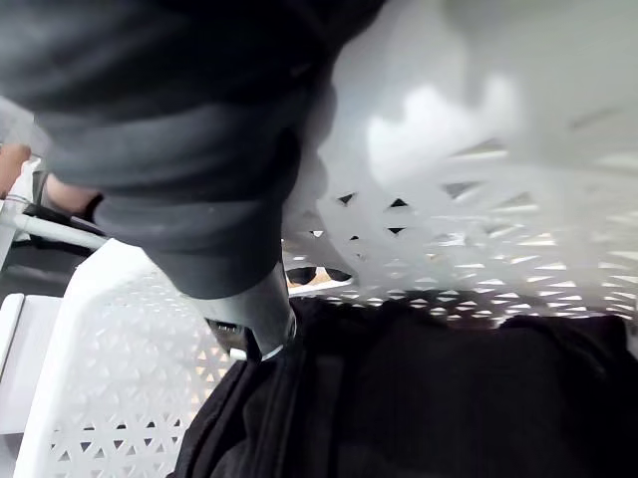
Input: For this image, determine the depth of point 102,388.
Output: That's 6.8 in.
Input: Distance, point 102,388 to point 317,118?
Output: Around 7.8 in, point to point.
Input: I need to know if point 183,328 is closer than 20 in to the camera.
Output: Yes.
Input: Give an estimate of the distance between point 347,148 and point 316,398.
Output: Estimated: 3.6 in.
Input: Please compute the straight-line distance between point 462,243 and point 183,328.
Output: Roughly 7.4 in.
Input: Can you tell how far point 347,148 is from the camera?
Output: 2.4 in or so.
